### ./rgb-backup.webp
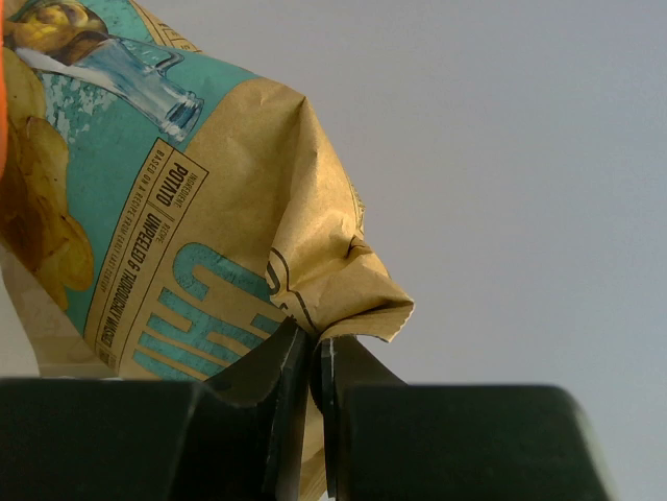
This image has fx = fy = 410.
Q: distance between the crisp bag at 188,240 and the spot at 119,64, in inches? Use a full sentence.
The direct distance between the crisp bag at 188,240 and the spot at 119,64 works out to 2.7 inches.

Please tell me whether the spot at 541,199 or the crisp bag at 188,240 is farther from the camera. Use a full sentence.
From the camera's viewpoint, the farther of the spot at 541,199 and the crisp bag at 188,240 is the spot at 541,199.

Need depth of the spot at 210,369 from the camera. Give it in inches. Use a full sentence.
The spot at 210,369 appears at a camera distance of 5.9 inches.

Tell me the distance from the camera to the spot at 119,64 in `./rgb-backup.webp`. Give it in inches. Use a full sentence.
The spot at 119,64 in `./rgb-backup.webp` sits 5.7 inches from the camera.

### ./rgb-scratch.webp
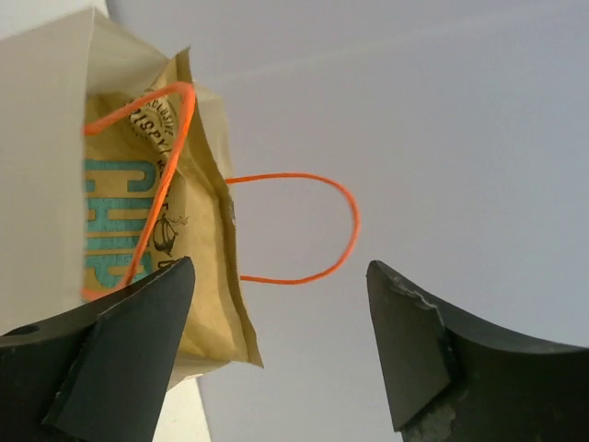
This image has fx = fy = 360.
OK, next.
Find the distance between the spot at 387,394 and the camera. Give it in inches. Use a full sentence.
From the viewpoint of this photo, the spot at 387,394 is 4.6 inches away.

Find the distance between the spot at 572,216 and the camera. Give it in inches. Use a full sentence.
Seen from the camera, the spot at 572,216 lies at a depth of 15.5 inches.

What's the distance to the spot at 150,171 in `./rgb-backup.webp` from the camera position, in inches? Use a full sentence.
Relative to the camera, the spot at 150,171 in `./rgb-backup.webp` sits at a depth of 5.5 inches.

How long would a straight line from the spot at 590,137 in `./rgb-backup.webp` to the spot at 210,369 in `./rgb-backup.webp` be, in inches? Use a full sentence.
As the crow flies, the spot at 590,137 in `./rgb-backup.webp` to the spot at 210,369 in `./rgb-backup.webp` is 14.8 inches.

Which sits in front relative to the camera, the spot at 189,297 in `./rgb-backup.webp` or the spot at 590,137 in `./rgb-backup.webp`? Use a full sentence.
Of the spot at 189,297 in `./rgb-backup.webp` and the spot at 590,137 in `./rgb-backup.webp`, the lower depth value goes to the spot at 189,297 in `./rgb-backup.webp`.

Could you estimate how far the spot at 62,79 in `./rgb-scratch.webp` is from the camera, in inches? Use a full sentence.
Measured from the camera, the spot at 62,79 in `./rgb-scratch.webp` is 8.3 inches away.

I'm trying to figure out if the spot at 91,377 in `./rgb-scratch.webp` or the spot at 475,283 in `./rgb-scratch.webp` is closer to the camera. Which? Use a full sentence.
Of the spot at 91,377 in `./rgb-scratch.webp` and the spot at 475,283 in `./rgb-scratch.webp`, the one in front from the camera's view is the spot at 91,377 in `./rgb-scratch.webp`.

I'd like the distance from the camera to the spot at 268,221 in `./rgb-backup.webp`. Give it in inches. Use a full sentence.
The distance from the camera to the spot at 268,221 in `./rgb-backup.webp` is 5.5 inches.

